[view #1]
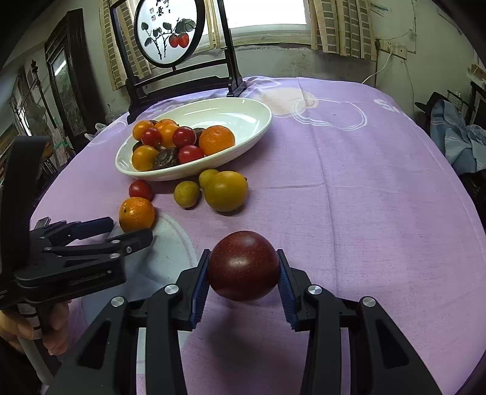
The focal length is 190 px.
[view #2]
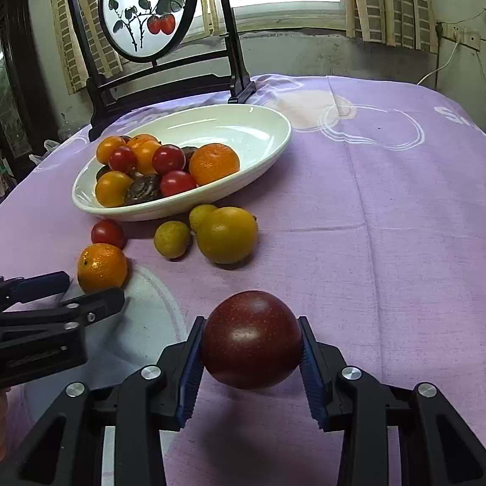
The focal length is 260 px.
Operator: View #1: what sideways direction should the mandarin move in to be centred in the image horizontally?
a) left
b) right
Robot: b
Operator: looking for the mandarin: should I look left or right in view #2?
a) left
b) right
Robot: a
